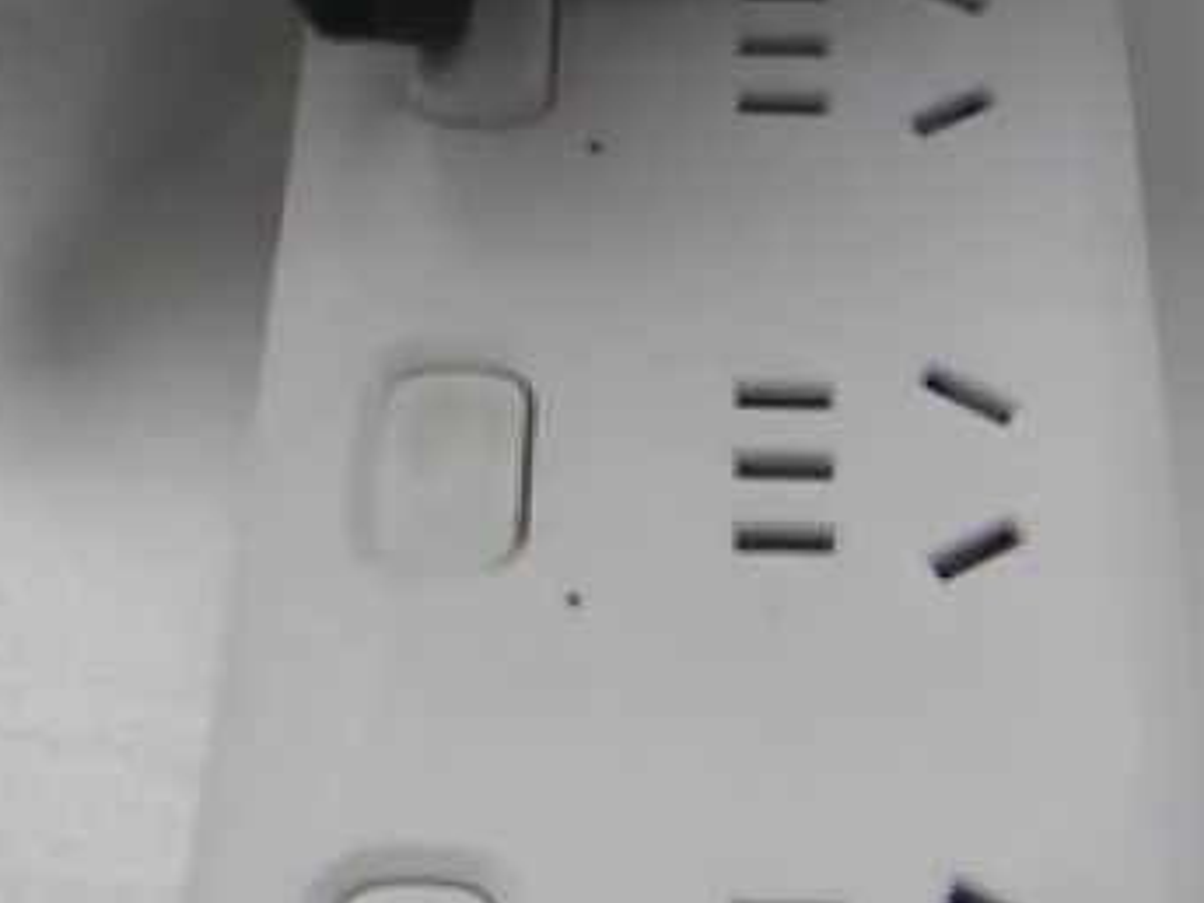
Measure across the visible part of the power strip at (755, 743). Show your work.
Physical size ≈ 6.9 cm
Edges: (211, 743), (1198, 743)
Apparent size = 1198 − 211 = 987 px
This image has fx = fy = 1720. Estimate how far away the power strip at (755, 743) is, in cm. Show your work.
Distance from the camera = focal length × physical size ÷ apparent size = 1720 × 6.9 ÷ 987 = 12.0 cm
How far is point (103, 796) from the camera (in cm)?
15.1
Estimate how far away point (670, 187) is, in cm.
14.0
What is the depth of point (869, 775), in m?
0.119
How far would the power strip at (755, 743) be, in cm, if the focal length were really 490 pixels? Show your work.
Distance from the camera = focal length × physical size ÷ apparent size = 490 × 6.9 ÷ 987 = 3.4 cm
